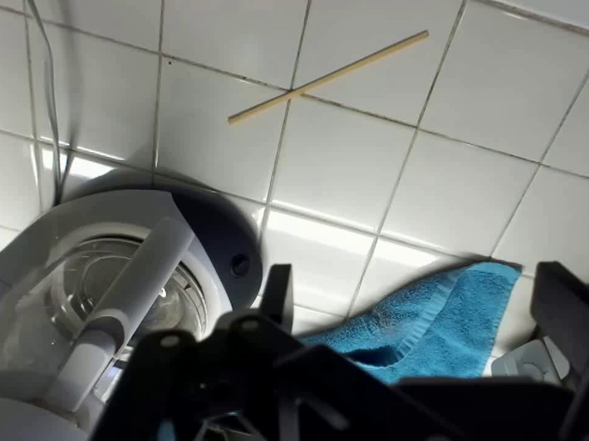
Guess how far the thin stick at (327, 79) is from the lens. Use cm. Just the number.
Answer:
36
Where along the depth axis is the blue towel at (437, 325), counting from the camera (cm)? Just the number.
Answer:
45
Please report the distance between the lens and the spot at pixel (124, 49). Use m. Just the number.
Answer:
0.38
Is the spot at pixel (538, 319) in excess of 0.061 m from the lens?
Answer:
Yes.
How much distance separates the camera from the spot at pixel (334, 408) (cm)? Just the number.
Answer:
8
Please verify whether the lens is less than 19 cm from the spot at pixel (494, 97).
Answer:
No.
